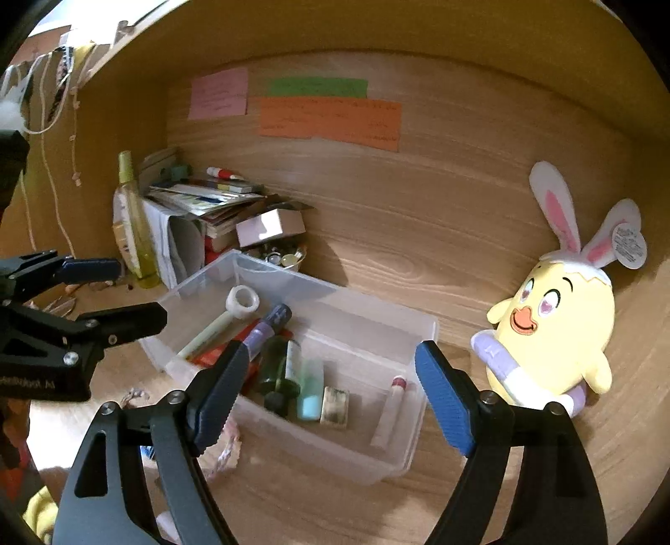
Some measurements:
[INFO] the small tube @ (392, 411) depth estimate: 8.5 inches
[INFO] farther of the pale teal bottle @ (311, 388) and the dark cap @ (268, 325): the dark cap
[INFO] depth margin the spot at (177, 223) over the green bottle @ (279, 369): 2.8 inches
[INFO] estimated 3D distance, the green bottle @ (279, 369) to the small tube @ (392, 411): 4.4 inches
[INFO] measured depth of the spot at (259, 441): 7.6 inches
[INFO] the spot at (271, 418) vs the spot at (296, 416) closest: the spot at (271, 418)
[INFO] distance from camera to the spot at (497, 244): 11.1 inches
